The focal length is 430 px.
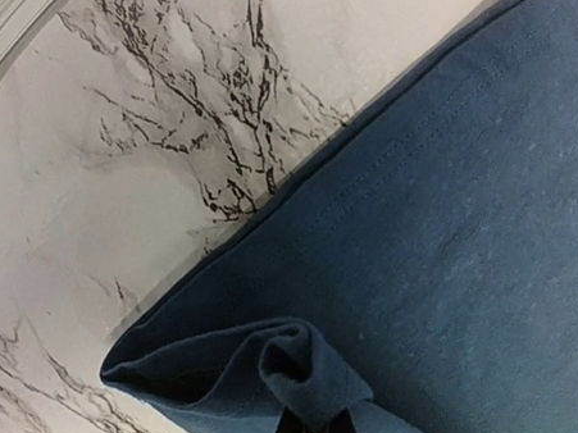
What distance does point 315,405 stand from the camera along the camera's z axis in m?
0.09

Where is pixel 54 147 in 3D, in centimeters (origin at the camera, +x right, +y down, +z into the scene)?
(-8.1, -2.2, 13.3)

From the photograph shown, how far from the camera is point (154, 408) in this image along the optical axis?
16.6 cm

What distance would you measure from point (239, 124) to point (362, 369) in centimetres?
10.6

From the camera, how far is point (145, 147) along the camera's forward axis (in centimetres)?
13.6

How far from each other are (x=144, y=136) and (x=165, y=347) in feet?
0.24

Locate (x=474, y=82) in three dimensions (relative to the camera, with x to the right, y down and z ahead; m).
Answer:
(0.066, -0.047, 0.139)

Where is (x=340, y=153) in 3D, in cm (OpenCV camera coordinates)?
(1.7, -2.1, 14.2)

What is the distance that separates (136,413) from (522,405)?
0.19m

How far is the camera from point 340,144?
14.1cm

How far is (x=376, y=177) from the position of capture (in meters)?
0.14

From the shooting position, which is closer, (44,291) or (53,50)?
(53,50)

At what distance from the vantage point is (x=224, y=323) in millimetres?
154

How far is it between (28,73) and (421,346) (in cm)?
18.1

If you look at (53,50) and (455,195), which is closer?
(53,50)

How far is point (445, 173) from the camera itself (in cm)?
14.7

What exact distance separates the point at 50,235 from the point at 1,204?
0.075 ft

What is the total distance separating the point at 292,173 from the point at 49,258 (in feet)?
0.31

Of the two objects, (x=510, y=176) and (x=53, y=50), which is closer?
(x=53, y=50)

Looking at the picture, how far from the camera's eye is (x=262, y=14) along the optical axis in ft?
0.42

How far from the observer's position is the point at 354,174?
0.472ft
